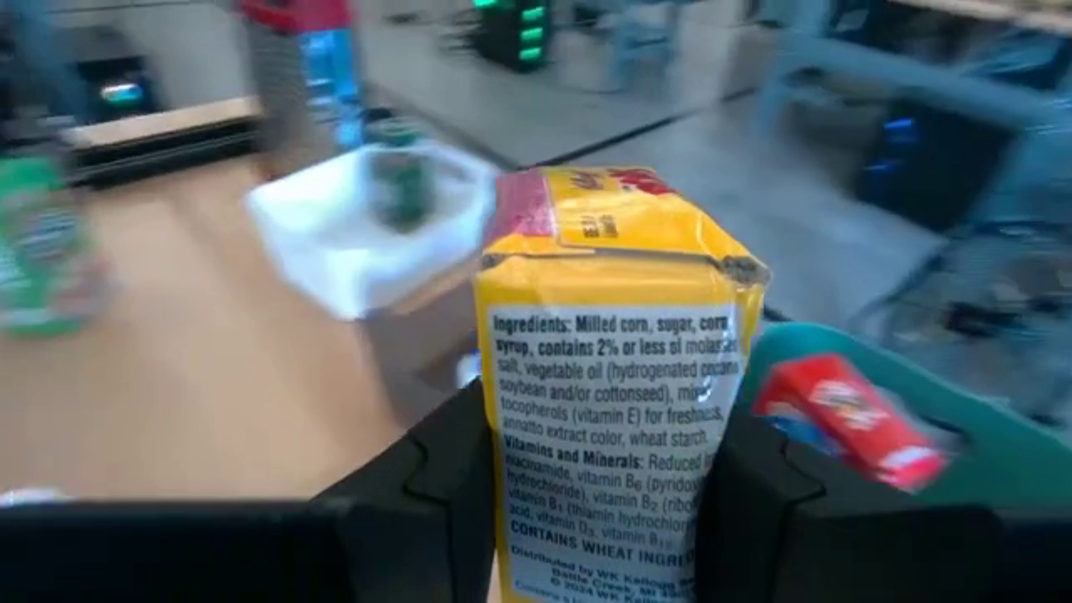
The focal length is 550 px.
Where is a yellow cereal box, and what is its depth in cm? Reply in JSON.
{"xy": [618, 362], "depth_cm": 7.2}
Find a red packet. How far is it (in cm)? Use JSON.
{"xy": [833, 412], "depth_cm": 27.1}
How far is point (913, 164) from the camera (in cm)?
235.6
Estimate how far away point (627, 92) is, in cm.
342.7
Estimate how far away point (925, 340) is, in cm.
150.1
